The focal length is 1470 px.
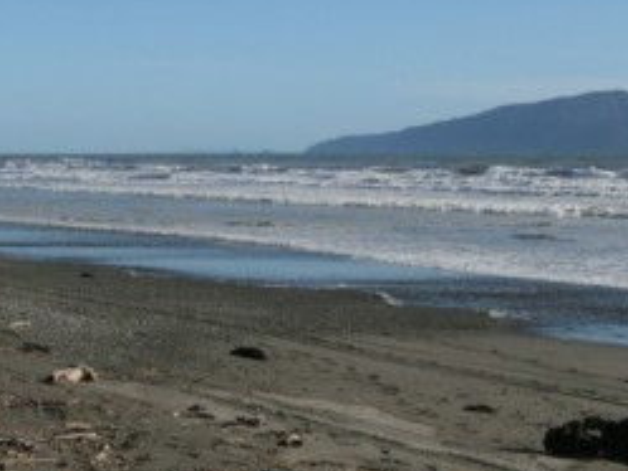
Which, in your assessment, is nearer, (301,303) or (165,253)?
(301,303)

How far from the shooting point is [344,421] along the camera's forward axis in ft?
36.7

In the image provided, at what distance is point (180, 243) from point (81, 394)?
21.0 m

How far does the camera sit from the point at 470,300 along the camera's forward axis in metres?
21.3

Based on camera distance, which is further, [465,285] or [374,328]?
[465,285]

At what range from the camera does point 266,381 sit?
13.2 meters

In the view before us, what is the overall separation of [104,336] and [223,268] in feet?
35.2

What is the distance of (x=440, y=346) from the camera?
16.6 meters

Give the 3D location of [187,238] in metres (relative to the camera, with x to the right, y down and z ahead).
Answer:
(-2.93, 0.06, 34.02)

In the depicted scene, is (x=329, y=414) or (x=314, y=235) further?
(x=314, y=235)

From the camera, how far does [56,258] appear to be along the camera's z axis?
89.6ft

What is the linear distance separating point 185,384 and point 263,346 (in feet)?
10.4

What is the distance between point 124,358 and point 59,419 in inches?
139

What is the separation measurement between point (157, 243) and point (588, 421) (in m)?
22.6

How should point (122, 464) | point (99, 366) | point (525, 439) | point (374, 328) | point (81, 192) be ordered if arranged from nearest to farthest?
point (122, 464)
point (525, 439)
point (99, 366)
point (374, 328)
point (81, 192)

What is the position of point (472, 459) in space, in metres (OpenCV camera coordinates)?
(1.06, 1.49, 9.90)

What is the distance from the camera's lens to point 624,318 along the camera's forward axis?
19.5 meters

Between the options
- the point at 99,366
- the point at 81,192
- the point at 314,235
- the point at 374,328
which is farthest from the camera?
the point at 81,192

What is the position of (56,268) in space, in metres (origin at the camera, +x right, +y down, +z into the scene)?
(-4.35, 0.55, 24.80)

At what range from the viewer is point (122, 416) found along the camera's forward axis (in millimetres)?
10666

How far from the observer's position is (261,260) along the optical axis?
92.2 ft

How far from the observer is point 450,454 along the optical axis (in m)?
10.1

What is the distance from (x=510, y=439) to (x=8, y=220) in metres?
31.1
